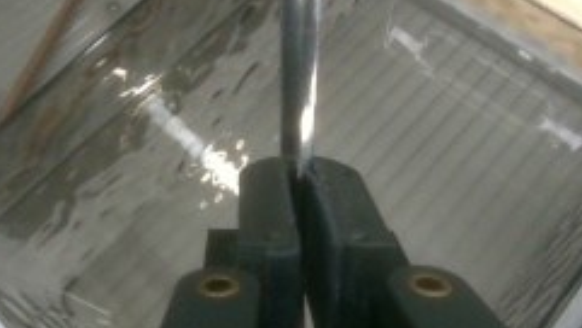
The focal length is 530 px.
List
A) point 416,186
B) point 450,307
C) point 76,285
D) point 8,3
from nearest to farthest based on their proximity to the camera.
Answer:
point 450,307 → point 76,285 → point 416,186 → point 8,3

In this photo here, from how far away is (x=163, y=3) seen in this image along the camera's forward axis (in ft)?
0.70

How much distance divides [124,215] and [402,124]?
5.66 inches

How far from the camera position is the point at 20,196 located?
0.17 m

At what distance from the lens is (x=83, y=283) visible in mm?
237

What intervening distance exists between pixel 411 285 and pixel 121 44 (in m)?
0.17

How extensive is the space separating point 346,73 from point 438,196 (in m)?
0.08

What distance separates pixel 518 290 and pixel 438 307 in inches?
7.42

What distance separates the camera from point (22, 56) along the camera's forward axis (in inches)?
11.31

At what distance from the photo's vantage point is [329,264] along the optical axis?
3.07 inches

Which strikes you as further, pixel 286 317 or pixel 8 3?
pixel 8 3

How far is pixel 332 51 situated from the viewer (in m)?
0.29

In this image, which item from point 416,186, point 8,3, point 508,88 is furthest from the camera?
point 8,3

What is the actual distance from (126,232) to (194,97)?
0.247 ft

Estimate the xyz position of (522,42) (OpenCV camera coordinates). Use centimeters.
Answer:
(12.1, -6.4, 28.5)

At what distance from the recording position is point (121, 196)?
227 mm

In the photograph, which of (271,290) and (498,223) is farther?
(498,223)

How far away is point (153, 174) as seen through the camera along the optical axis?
0.780ft

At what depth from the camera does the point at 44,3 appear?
303 millimetres

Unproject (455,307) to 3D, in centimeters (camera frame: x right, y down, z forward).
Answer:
(2.0, 1.8, 6.7)

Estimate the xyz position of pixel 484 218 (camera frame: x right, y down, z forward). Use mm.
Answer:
(89, 25, 250)

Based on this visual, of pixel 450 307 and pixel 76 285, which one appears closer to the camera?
pixel 450 307

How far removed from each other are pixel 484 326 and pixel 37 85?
27.6 centimetres
